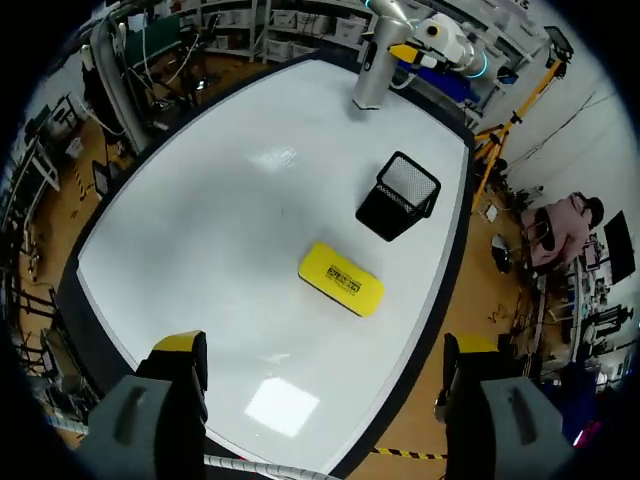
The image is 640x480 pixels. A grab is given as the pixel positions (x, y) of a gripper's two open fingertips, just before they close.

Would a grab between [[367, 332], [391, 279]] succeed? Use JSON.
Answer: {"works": false, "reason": "slips"}

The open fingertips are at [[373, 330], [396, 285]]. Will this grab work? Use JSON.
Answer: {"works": false, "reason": "misses"}

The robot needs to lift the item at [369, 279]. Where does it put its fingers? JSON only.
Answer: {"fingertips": [[325, 305], [353, 260]]}

